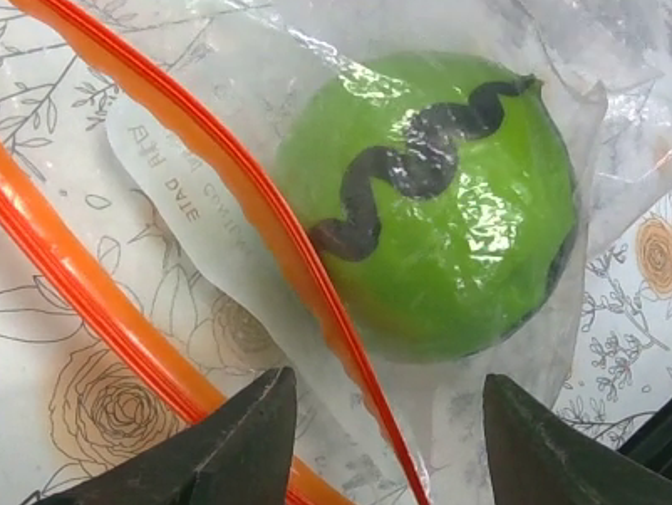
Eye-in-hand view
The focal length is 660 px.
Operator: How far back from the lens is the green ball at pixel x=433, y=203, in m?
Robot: 0.152 meters
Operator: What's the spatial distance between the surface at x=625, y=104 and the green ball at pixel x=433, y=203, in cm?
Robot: 21.9 centimeters
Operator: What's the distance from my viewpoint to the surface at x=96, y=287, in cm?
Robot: 16.5 centimeters
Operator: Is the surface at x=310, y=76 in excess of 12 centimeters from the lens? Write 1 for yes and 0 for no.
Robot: 1
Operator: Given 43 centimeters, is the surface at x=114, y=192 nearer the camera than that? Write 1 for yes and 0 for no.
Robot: 1
